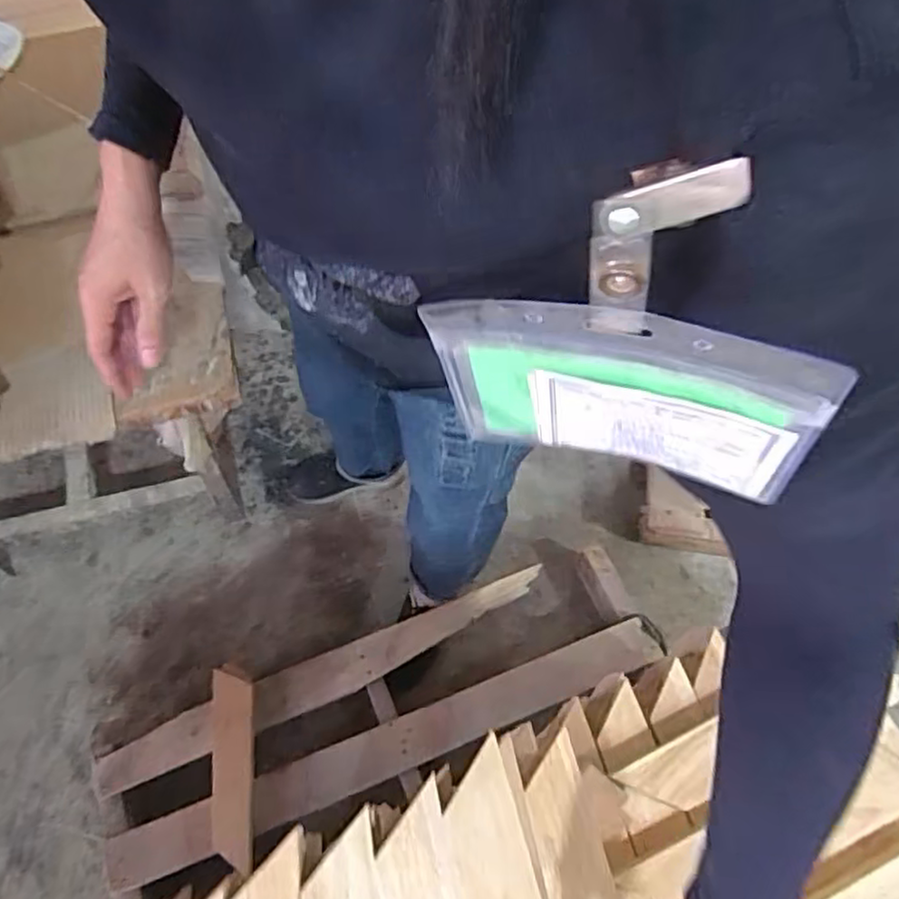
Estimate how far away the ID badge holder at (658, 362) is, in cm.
18.4
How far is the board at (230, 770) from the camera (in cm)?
106.8
